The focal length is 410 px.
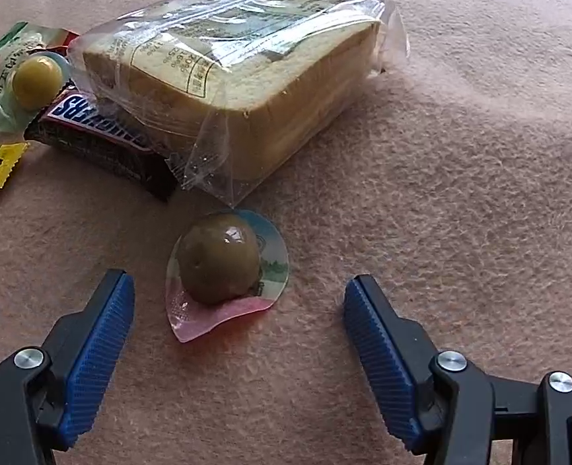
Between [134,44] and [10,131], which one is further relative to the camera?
[10,131]

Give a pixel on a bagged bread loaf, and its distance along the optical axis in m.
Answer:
(239, 82), 0.107 m

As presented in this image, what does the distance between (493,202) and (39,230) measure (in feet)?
0.583

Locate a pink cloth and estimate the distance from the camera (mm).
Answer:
(497, 187), 142 mm

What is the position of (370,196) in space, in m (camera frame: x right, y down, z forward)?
(0.030, -0.012, 0.143)

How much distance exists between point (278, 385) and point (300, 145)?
0.082 m

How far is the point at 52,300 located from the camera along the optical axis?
0.128 metres

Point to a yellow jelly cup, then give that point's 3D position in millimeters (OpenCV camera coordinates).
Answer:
(35, 78), at (-122, -73, 162)

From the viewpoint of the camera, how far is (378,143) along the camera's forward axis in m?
0.153

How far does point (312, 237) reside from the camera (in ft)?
0.452

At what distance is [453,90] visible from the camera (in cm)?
16.7

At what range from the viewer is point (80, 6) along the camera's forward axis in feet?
0.745

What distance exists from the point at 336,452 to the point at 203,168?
0.091 metres

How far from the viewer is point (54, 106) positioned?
0.499 ft

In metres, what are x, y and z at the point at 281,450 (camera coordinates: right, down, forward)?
(0.001, 0.062, 0.105)

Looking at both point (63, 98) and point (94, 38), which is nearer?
point (94, 38)

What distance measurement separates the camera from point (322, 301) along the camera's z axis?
12.7 cm

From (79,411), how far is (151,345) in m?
0.052

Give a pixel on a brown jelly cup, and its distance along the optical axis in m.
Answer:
(223, 259), 0.120 m

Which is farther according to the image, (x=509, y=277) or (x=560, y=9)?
(x=560, y=9)

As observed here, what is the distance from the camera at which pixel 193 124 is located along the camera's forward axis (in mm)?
110
